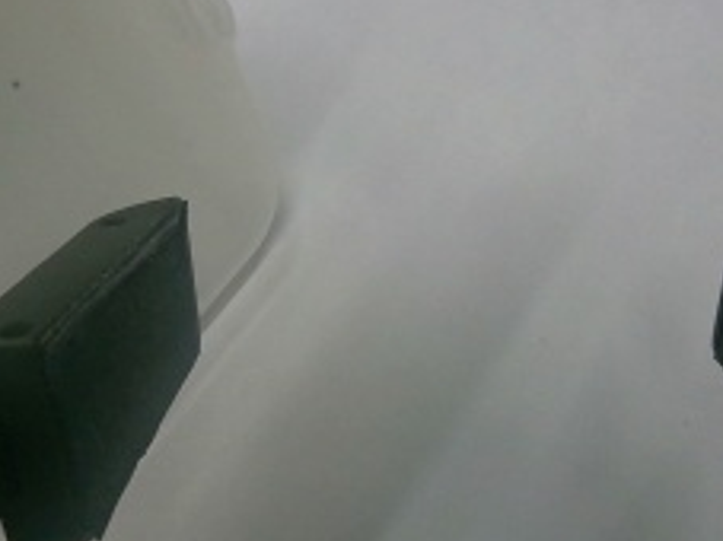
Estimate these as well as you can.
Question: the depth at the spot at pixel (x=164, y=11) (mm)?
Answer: Approximately 101 mm.

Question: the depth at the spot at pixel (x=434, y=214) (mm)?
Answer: Approximately 152 mm.

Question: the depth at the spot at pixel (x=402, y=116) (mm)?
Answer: Approximately 170 mm.

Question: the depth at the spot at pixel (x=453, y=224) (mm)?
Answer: Approximately 149 mm.

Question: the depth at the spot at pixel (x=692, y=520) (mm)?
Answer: Approximately 107 mm.

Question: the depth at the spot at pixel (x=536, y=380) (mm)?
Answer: Approximately 126 mm.

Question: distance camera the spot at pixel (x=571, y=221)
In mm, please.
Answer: Roughly 143 mm.

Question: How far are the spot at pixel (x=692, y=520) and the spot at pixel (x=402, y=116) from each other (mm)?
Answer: Best guess: 109 mm.

